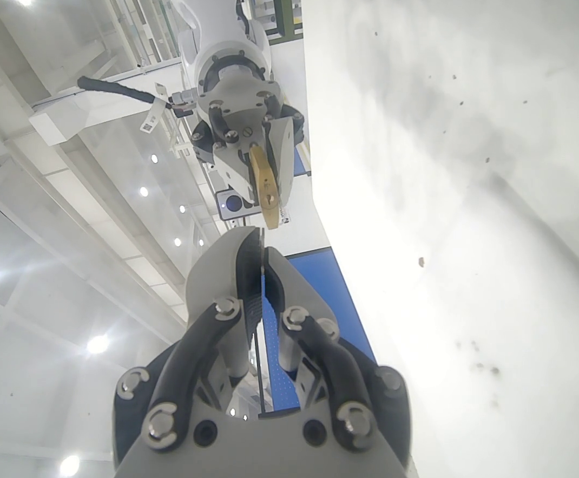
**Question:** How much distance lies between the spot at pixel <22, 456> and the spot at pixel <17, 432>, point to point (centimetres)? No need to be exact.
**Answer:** approximately 29 cm

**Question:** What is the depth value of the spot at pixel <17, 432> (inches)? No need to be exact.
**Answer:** approximately 92 in

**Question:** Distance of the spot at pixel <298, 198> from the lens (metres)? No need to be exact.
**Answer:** approximately 3.50 m

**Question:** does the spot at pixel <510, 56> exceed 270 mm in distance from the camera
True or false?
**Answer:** false

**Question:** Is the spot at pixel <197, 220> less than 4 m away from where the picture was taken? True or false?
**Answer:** false

